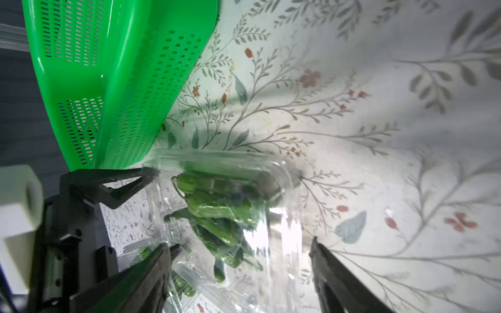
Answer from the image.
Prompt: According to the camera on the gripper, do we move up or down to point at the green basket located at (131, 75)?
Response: up

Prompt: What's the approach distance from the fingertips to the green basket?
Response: ~11 centimeters

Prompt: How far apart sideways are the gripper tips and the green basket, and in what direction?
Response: left by 10 centimeters

